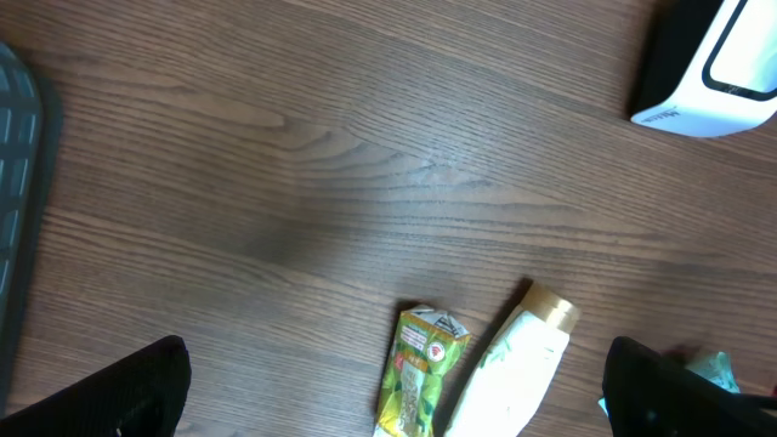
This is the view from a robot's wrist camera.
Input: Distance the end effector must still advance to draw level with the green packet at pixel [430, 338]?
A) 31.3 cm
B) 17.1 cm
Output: B)
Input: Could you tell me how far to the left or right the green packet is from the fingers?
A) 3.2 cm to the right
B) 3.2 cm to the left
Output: A)
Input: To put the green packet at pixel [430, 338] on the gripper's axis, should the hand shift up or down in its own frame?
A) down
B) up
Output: A)
